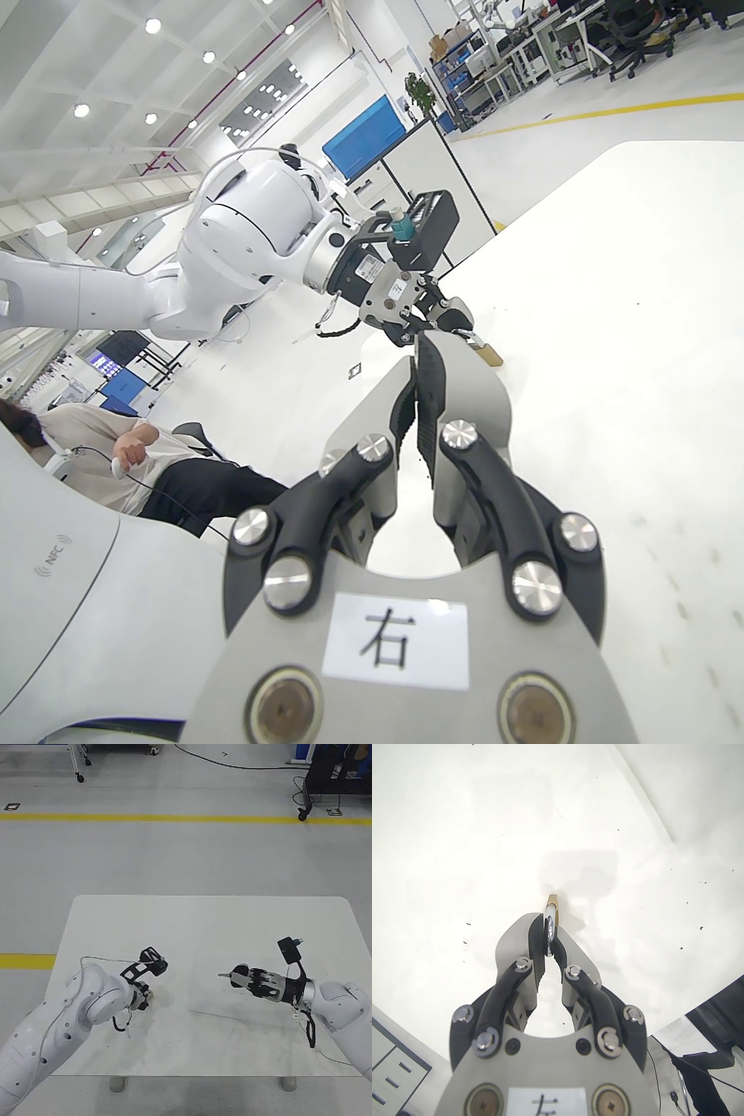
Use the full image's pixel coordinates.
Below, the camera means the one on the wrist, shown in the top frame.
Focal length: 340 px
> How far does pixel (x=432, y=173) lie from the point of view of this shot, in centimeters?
Estimated at 191.5 cm.
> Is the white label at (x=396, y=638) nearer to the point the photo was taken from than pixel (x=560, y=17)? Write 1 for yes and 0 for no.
1
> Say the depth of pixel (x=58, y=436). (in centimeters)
Around 107.9 cm.
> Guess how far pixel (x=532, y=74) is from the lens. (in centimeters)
The camera is 404.7 cm from pixel (x=532, y=74).
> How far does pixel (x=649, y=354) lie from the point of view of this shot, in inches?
9.9 in, roughly.
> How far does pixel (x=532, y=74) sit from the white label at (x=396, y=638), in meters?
roughly 6.052 m
